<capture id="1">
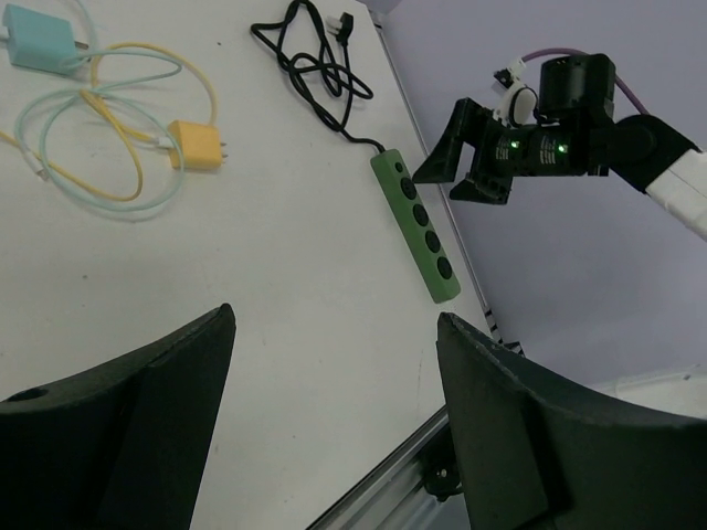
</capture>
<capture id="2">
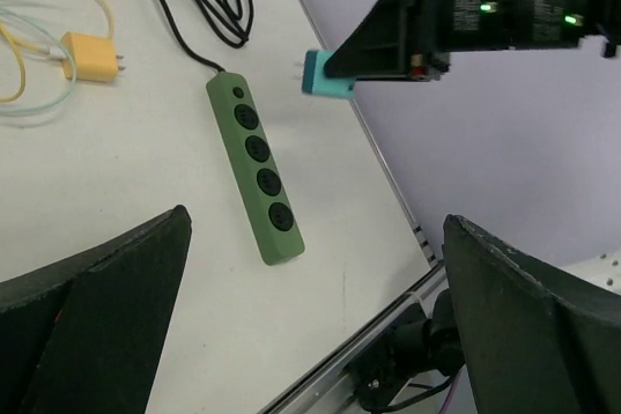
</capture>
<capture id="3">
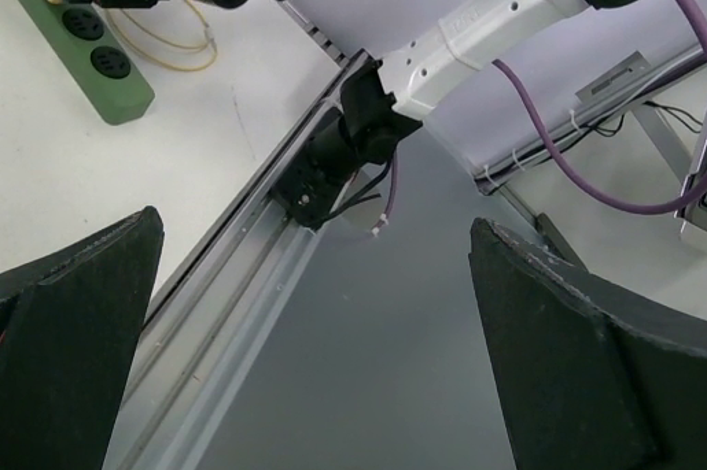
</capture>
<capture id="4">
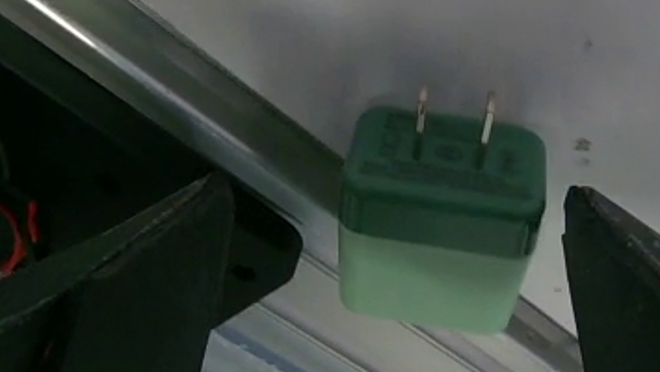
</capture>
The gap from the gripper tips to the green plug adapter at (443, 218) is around 0.012 m.
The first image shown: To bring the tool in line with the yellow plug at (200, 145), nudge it left.
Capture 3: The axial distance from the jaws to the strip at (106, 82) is 0.281 m.
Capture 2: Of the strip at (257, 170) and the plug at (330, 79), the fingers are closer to the plug.
